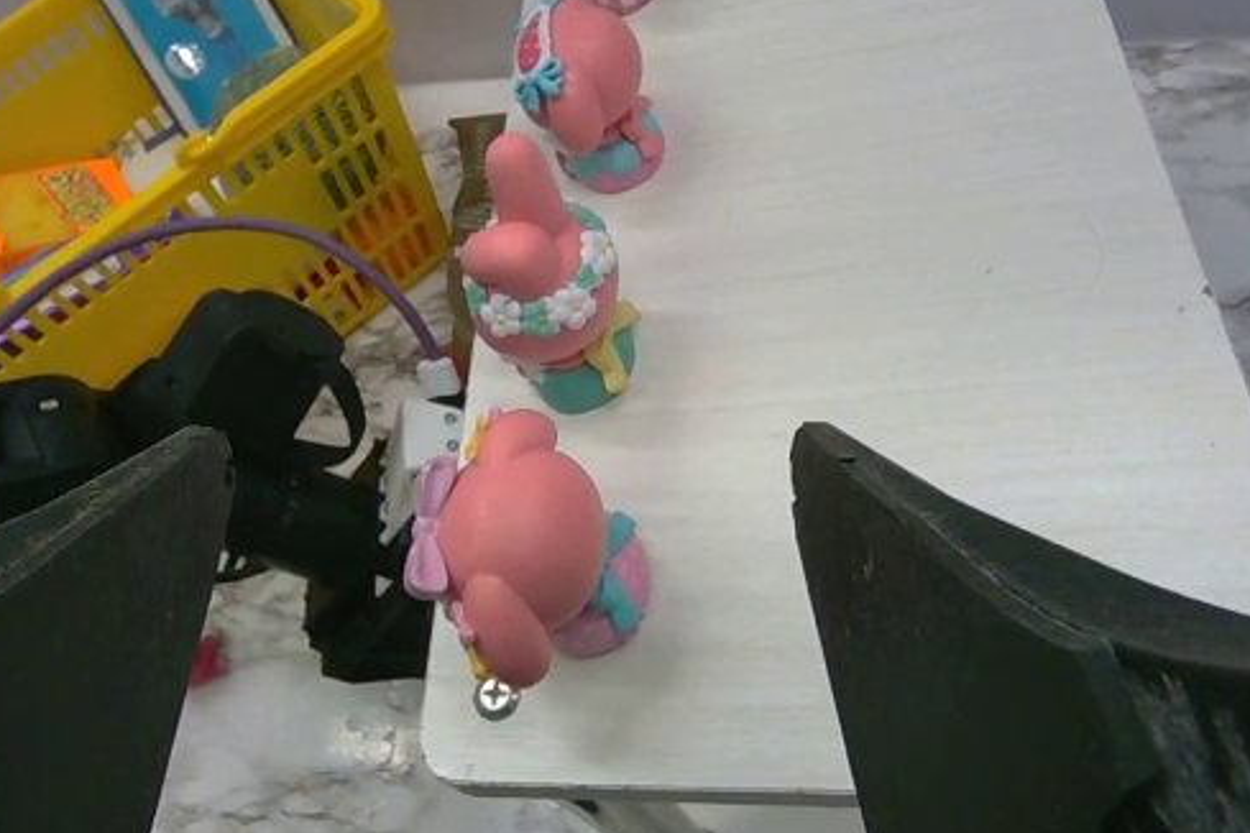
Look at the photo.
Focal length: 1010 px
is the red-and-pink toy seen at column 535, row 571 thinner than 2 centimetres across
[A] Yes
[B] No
B

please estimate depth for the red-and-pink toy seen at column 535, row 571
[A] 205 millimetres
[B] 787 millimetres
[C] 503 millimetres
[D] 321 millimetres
A

